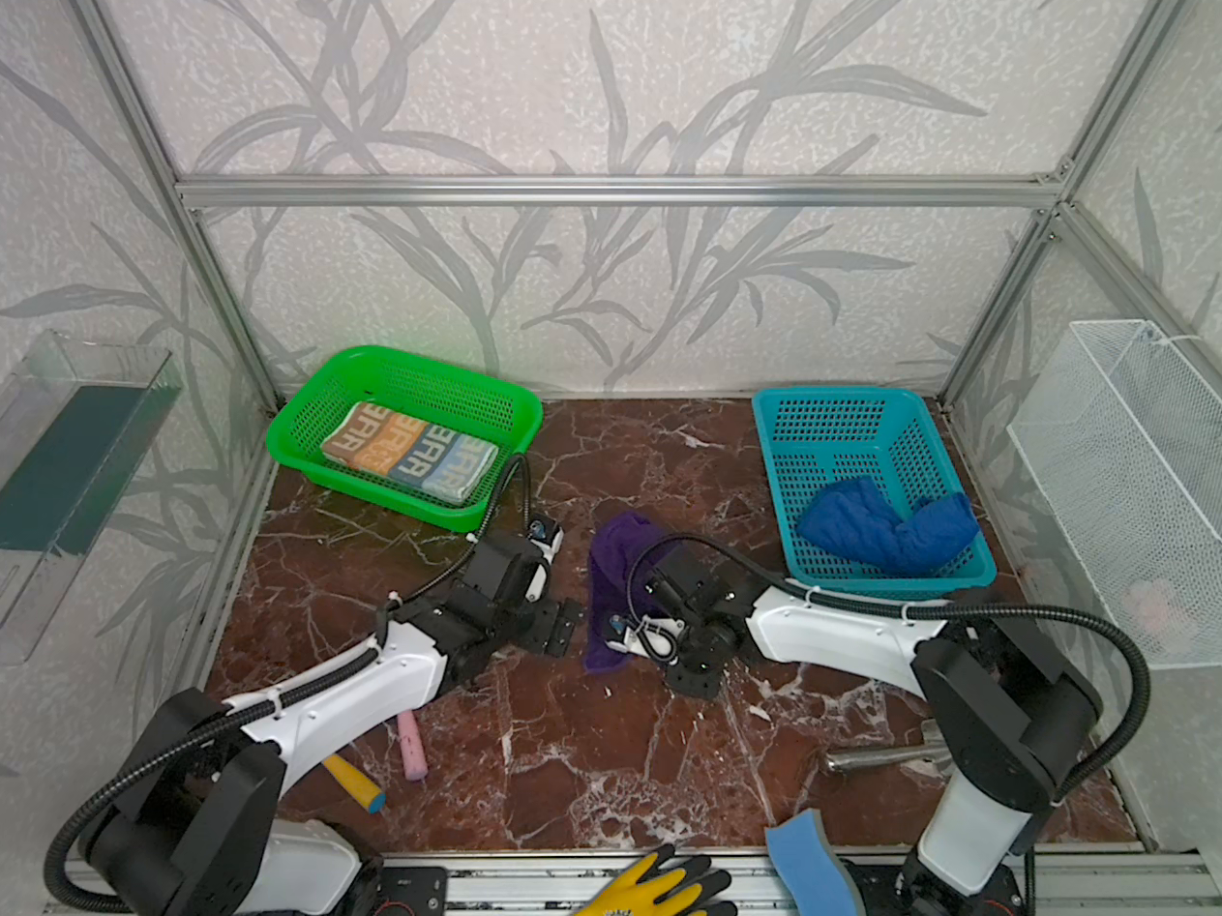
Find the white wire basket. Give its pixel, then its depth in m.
(1201, 524), 0.634 m
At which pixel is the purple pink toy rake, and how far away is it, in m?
(416, 766), 0.832 m
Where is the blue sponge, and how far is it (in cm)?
(822, 888), 71.9 cm
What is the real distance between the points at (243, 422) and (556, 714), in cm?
73.7
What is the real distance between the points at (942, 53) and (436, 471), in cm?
87.2
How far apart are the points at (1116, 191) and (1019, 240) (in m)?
0.141
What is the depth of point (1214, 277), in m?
0.773
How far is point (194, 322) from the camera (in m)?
1.053
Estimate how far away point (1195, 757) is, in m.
0.789
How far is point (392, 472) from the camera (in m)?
1.100
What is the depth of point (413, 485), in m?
1.096
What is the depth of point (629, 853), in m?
0.801
